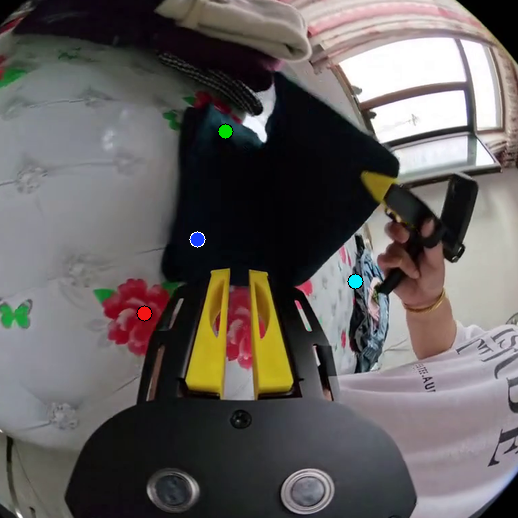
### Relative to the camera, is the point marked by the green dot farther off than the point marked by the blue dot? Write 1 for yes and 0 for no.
1

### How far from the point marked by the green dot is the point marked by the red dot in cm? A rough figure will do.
33 cm

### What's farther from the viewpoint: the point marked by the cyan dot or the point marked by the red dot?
The point marked by the cyan dot

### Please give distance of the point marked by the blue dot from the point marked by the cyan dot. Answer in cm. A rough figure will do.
91 cm

